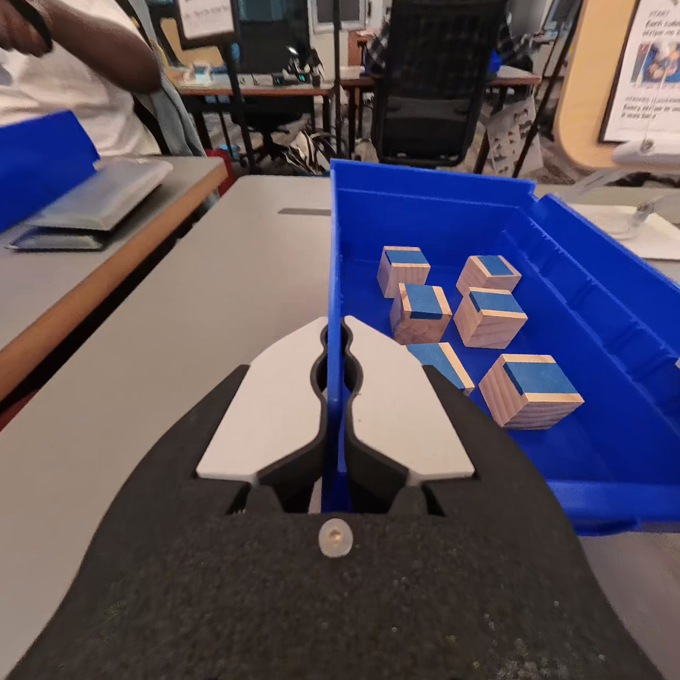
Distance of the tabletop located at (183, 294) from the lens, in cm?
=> It's about 33.8 centimeters away.
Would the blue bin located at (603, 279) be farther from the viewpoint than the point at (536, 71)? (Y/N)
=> N
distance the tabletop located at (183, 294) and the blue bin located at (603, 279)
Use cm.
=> Approximately 39.9 centimeters.
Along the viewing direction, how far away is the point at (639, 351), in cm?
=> It's 18.0 centimeters away.
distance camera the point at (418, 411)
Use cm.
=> The depth is 7.8 centimeters.
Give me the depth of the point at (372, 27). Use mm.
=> Estimated at 4175 millimeters.
